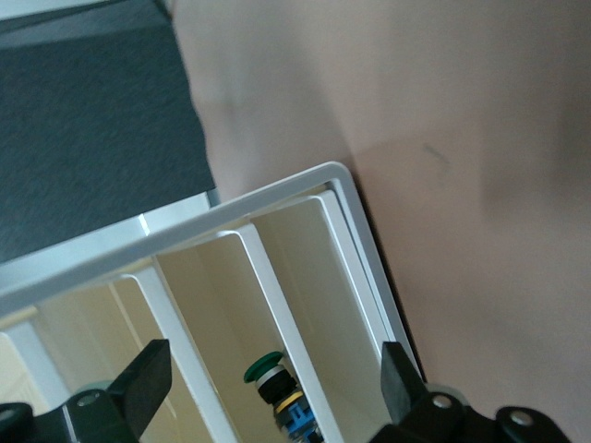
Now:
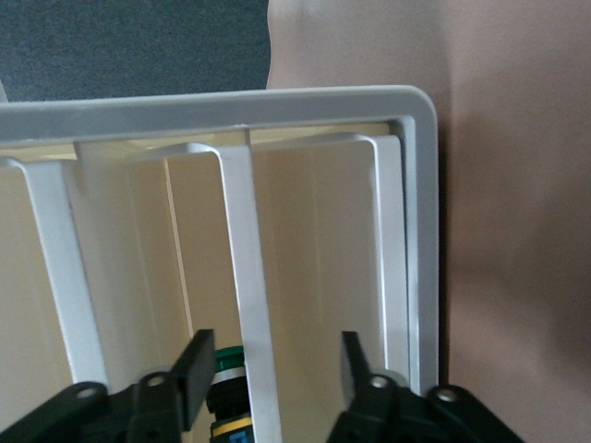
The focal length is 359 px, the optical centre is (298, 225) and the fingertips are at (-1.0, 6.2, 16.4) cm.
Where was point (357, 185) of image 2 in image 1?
[315, 223]
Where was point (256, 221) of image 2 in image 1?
[269, 264]
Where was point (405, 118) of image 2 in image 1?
[333, 179]
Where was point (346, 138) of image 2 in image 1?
[302, 199]
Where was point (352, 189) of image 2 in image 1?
[313, 226]
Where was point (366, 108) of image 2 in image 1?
[310, 182]
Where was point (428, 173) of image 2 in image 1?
[355, 205]
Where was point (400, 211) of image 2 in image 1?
[347, 231]
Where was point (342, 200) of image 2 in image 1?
[308, 234]
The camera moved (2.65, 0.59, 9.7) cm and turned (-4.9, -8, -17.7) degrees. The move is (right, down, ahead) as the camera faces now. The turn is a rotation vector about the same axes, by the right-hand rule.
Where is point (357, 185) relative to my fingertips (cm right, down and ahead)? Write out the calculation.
Same point in image 1: (315, 223)
Lens distortion: small
Without the rotation = (315, 223) rotated by (4.9, 8, 17.7) degrees = (370, 206)
Shift in y = 206 − 185 = 21 px
Pixels from centre = 206 − 225 = -19 px
Depth = (focal length × move down − pixels from centre × move ahead) ÷ shift = (359 × 0.59 − (-19) × 9.7) ÷ 21 = (211.81 − (-184.3)) ÷ 21 = 396.11 ÷ 21 = 18.9 cm
Right of the camera = (x − centre x) × depth ÷ focal length = (357 − 298) × 18.9 ÷ 359 = 3.1 cm
Down from the camera = (y − centre y) × depth ÷ focal length = (185 − 225) × 18.9 ÷ 359 = -2.1 cm
From the fingertips = (right, down, depth) − fingertips = (3.1, -2.1, 18.9) − (-1.0, 6.2, 16.4) = (4.1, -8.3, 2.5) cm
Between the fingers? no
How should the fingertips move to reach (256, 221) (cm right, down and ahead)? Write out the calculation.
Same point in image 1: (269, 264)
Lens distortion: small
Without the rotation = (269, 264) rotated by (4.9, 8, 17.7) degrees = (313, 231)
Shift in x = 313 − 256 = 57 px
Pixels from centre = 313 − 298 = 15 px
Depth = (focal length × move right − pixels from centre × move ahead) ÷ shift = (359 × 2.65 − 15 × 9.7) ÷ 57 = (951.35 − 145.5) ÷ 57 = 805.85 ÷ 57 = 14.1 cm
Right of the camera = (x − centre x) × depth ÷ focal length = (256 − 298) × 14.1 ÷ 359 = -1.6 cm
Down from the camera = (y − centre y) × depth ÷ focal length = (221 − 225) × 14.1 ÷ 359 = -0.2 cm
From the fingertips = (right, down, depth) − fingertips = (-1.6, -0.2, 14.1) − (-1.0, 6.2, 16.4) = (-0.6, -6.4, -2.3) cm
Between the fingers? no
